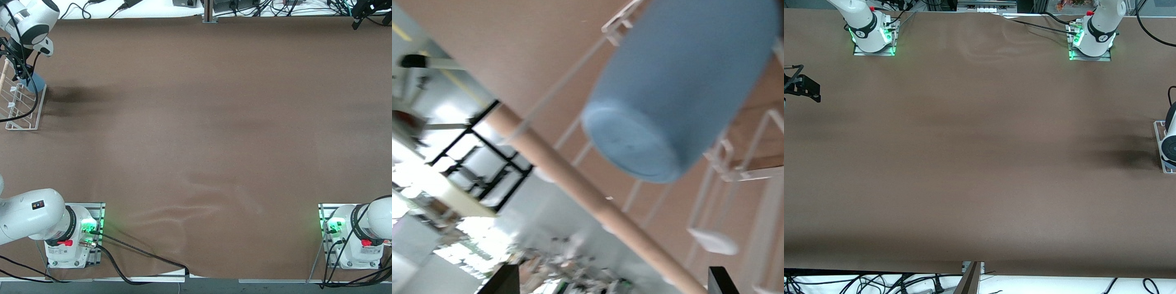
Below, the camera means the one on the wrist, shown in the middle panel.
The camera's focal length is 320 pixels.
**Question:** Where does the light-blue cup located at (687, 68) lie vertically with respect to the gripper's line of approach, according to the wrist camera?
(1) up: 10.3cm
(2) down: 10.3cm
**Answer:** 1

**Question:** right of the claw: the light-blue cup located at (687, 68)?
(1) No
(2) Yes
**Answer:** 2

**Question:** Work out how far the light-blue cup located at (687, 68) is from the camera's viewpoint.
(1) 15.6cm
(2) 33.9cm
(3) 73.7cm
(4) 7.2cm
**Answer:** 1

